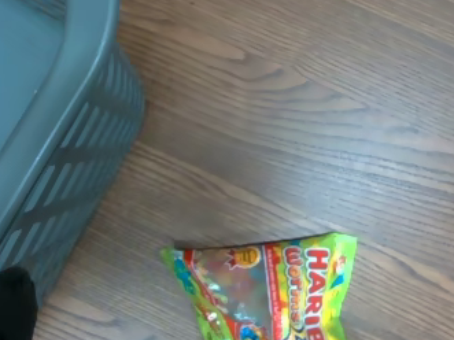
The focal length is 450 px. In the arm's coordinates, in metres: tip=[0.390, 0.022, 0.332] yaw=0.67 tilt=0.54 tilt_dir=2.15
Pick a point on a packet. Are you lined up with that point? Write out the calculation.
Packet: pixel (266, 288)
Where the gripper would land: (246, 199)
Gap right in the picture ≈ 0.018 m
Gap up in the picture ≈ -0.074 m
Picture right, in the arm's axes = (cos(yaw), sin(yaw)) = (cos(0.67), sin(0.67)) = (0.784, 0.621)
Picture up, in the arm's axes = (-sin(yaw), cos(yaw)) = (-0.621, 0.784)
Move = gap right × picture right + gap up × picture up = 0.018 × (0.784, 0.621) + (-0.074) × (-0.621, 0.784) = (0.060, -0.047) m
Goal = tip + move = (0.390, 0.022) + (0.060, -0.047) = (0.450, -0.025) m
Length of the move = √(0.060² + (-0.047)²) = 0.076 m
Lined up (within 0.02 m)? 0.076 ≥ 0.02, so no
